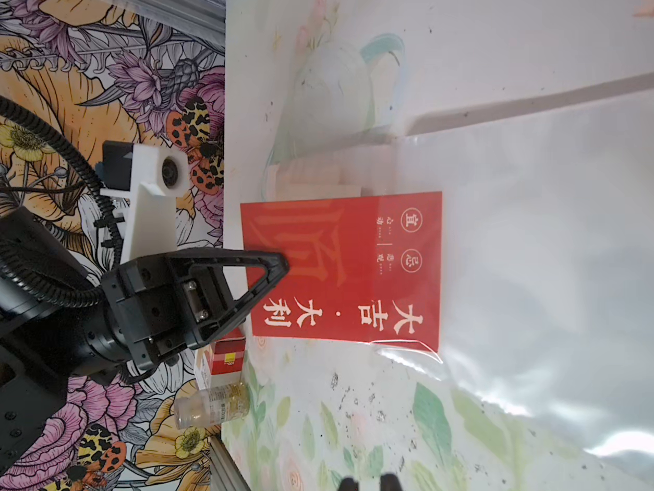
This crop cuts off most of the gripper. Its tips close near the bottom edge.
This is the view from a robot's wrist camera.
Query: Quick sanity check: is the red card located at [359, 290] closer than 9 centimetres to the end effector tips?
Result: no
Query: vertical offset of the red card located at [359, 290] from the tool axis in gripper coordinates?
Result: down: 2.1 centimetres
